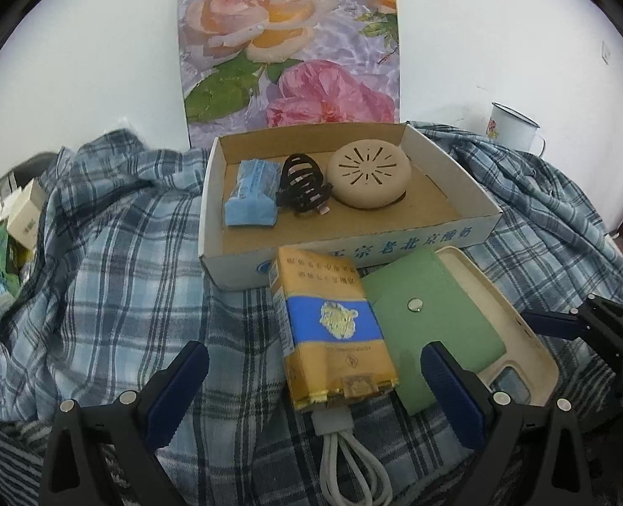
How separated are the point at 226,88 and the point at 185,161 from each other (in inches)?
4.46

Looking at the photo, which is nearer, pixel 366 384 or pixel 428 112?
pixel 366 384

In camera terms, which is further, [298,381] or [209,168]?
[209,168]

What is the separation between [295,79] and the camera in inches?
10.88

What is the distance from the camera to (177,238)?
20.9cm

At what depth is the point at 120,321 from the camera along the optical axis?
15.2 centimetres

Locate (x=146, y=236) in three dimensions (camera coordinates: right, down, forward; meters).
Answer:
(-0.152, -0.017, 0.201)

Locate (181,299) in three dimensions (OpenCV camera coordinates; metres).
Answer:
(-0.096, 0.033, 0.171)

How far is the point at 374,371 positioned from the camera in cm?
11.2

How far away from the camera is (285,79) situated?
0.28 meters

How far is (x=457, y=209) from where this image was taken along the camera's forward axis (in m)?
0.23

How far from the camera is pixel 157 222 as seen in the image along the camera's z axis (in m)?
0.22

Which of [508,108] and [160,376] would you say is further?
[508,108]

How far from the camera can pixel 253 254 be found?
0.469 feet

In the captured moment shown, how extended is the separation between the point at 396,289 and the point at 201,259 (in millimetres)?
121

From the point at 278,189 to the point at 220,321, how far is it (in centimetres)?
12.8

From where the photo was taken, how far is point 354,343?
0.388ft

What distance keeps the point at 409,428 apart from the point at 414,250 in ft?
0.39

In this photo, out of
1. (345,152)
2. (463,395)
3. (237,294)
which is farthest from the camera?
(345,152)

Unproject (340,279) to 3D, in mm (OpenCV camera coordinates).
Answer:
(16, 15, 145)

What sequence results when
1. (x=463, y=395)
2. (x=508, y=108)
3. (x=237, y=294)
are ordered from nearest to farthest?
1. (x=463, y=395)
2. (x=237, y=294)
3. (x=508, y=108)

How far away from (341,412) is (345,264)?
8.6 cm

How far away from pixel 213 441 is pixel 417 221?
8.98 inches
